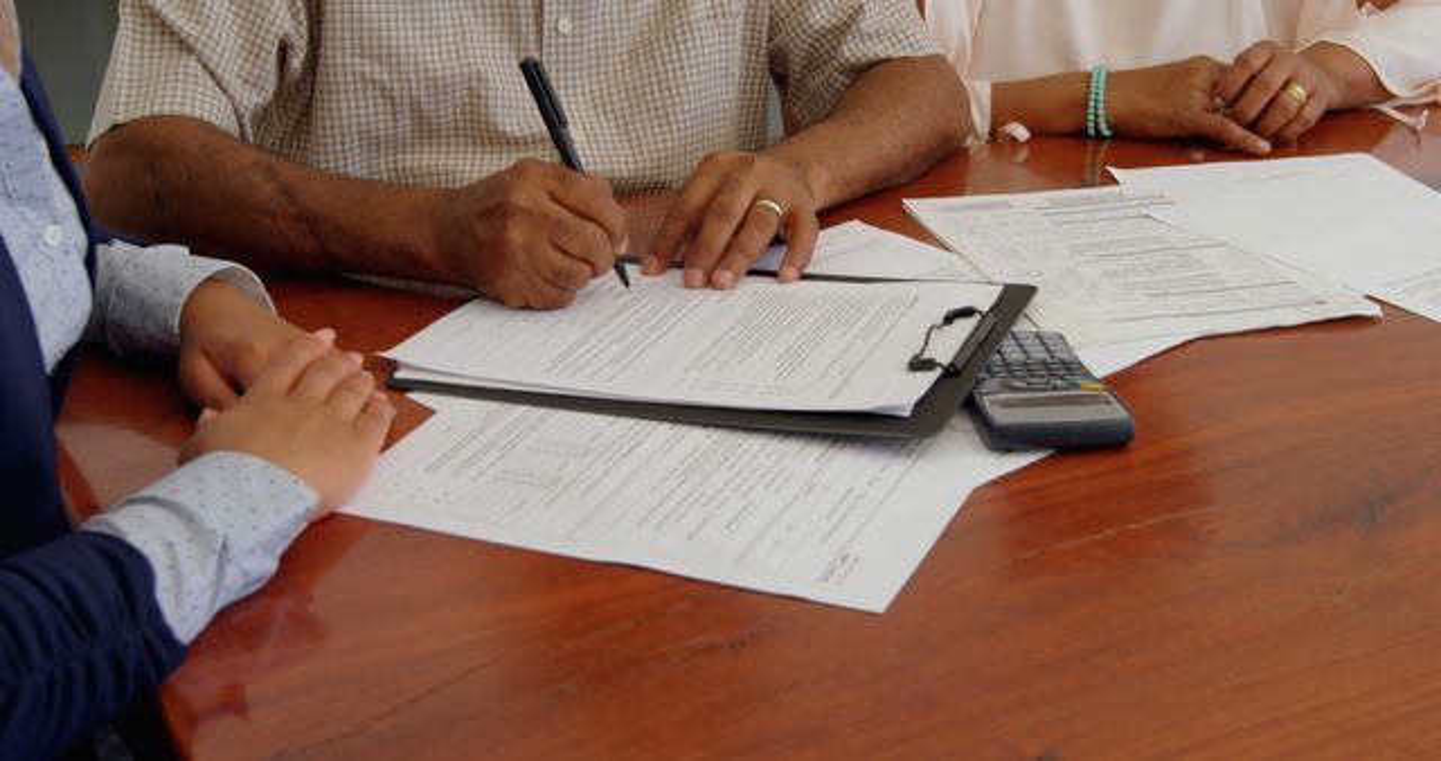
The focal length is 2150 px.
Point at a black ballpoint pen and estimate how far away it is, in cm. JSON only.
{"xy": [559, 129], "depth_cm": 110.5}
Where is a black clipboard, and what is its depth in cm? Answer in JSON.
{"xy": [793, 422], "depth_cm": 91.4}
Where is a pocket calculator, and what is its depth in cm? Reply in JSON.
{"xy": [1045, 397], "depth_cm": 92.5}
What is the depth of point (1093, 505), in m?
0.864
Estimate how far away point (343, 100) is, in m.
1.327
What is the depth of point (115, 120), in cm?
121.9
